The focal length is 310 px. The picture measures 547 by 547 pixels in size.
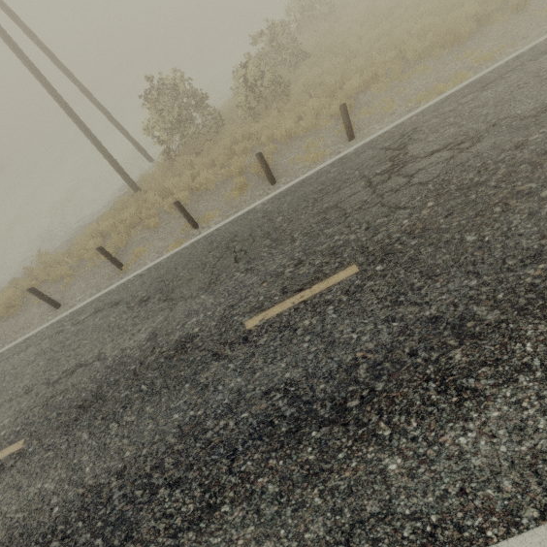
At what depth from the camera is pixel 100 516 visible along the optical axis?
15.3 ft

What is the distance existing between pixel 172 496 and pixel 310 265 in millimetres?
4176

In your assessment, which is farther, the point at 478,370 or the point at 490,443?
the point at 478,370

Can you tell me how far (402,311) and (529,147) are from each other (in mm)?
3841

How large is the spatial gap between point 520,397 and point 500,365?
14.4 inches

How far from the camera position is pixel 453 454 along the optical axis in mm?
3516

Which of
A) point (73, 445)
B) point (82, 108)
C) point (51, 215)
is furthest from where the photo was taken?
point (82, 108)

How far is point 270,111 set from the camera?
1206 centimetres

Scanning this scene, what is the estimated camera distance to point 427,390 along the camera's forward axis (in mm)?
3948

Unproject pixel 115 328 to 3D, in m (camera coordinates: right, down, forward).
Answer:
(-3.74, 1.28, 7.27)

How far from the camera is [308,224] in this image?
263 inches

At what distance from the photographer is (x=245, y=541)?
3788 millimetres

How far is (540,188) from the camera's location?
16.1 feet

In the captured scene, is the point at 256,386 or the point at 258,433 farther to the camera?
the point at 256,386

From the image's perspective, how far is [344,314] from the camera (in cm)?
499

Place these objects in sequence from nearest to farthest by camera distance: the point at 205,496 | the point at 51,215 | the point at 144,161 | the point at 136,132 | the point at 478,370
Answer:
1. the point at 478,370
2. the point at 205,496
3. the point at 144,161
4. the point at 51,215
5. the point at 136,132

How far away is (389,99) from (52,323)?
1170 centimetres

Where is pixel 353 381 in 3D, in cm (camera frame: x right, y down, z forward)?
(108, 146, 434)

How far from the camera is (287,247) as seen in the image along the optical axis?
6.48 metres

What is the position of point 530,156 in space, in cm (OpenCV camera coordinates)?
(434, -199, 536)

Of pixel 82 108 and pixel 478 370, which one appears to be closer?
pixel 478 370

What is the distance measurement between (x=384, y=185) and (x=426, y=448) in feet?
15.5

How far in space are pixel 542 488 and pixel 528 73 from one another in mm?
7931
